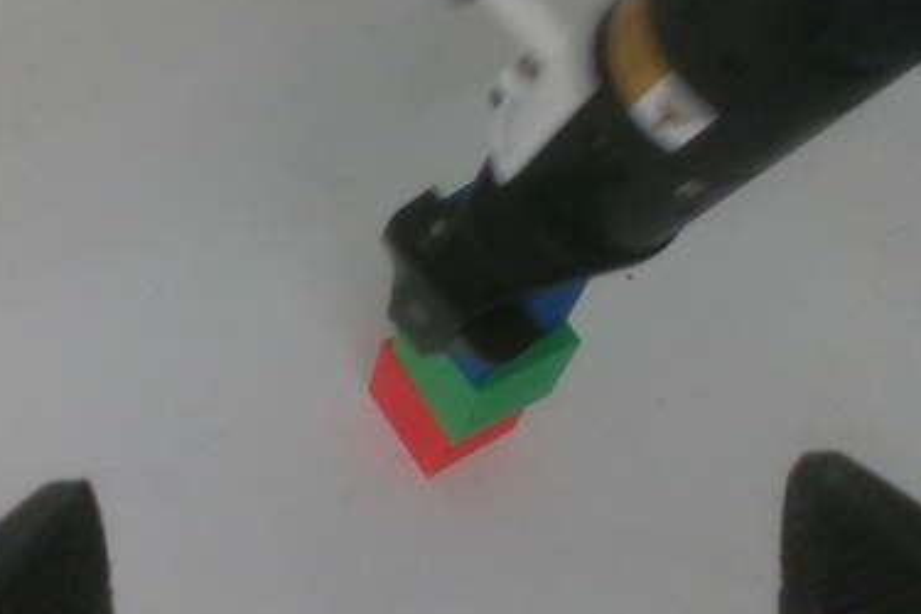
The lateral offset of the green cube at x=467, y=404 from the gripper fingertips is 1.7 cm to the right.
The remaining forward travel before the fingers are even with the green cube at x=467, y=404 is 28.4 cm.
